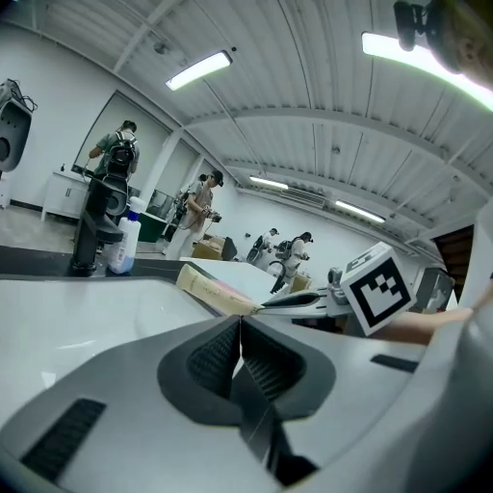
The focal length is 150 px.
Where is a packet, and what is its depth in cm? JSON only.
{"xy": [213, 289], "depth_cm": 21.2}
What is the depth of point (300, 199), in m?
3.748
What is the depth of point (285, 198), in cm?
411.9
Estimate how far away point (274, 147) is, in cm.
261.8
